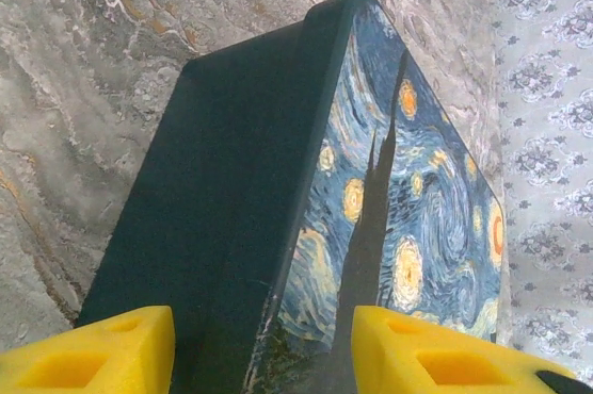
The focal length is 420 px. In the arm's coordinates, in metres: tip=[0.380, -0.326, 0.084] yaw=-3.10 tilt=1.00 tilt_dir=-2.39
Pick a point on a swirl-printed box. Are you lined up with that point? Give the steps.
Swirl-printed box: at (230, 203)
Where the gripper would land if lowered vertically: (262, 329)
Offset right in the image ≈ 0.004 m
Offset up in the image ≈ 0.029 m
Image right, in the arm's axes = (cos(yaw), sin(yaw)) = (cos(-3.10), sin(-3.10)) = (-0.999, -0.042)
Image up, in the arm's axes = (-sin(yaw), cos(yaw)) = (0.042, -0.999)
Move = offset right · image right + offset up · image up = 0.004 · (-0.999, -0.042) + 0.029 · (0.042, -0.999) = (-0.003, -0.029) m
Target = tip + move = (0.380, -0.326) + (-0.003, -0.029) = (0.377, -0.355) m
Distance to move = √((-0.003)² + (-0.029)²) = 0.029 m
Lined up (within 0.02 m)? 0.029 ≥ 0.02, so no
